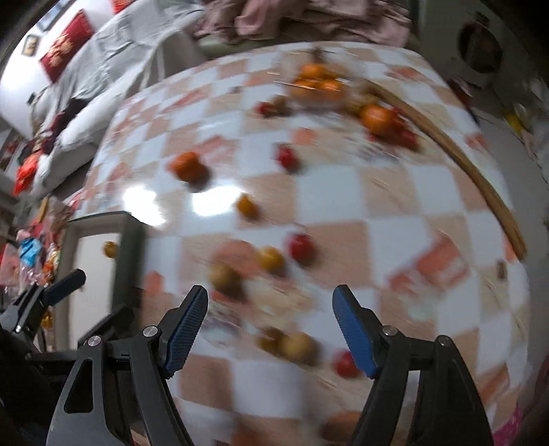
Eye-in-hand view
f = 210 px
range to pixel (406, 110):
0.205 meters
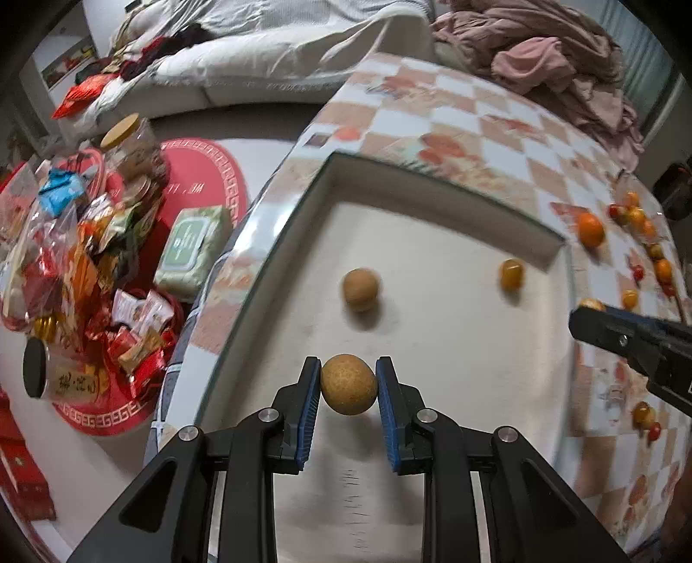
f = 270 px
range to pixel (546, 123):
0.302 meters
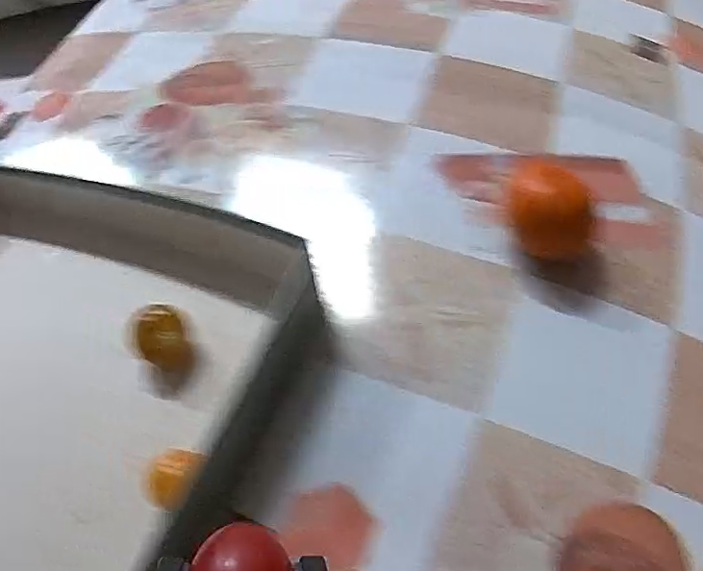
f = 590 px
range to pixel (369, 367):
0.213 meters
